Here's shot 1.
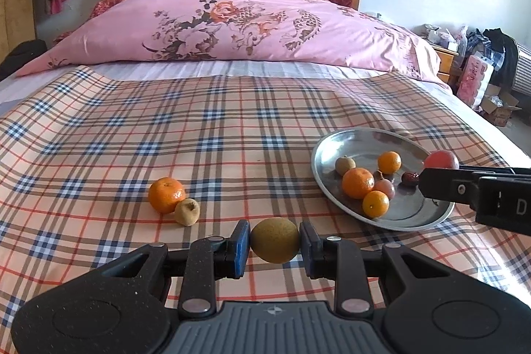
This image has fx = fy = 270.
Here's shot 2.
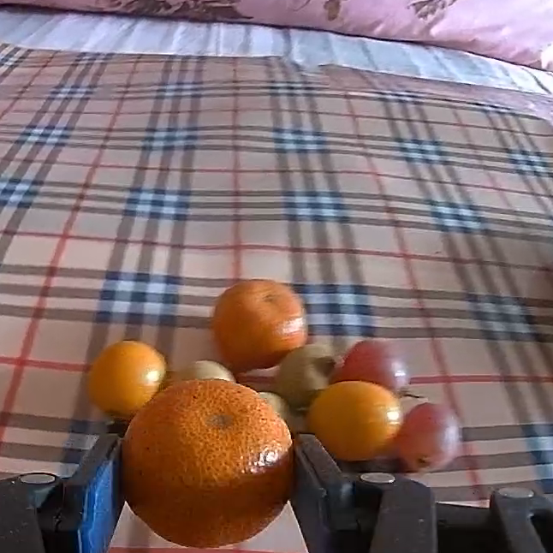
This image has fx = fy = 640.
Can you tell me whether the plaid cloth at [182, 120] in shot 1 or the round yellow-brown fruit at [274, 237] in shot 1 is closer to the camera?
the round yellow-brown fruit

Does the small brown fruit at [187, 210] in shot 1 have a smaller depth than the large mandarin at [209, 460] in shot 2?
no

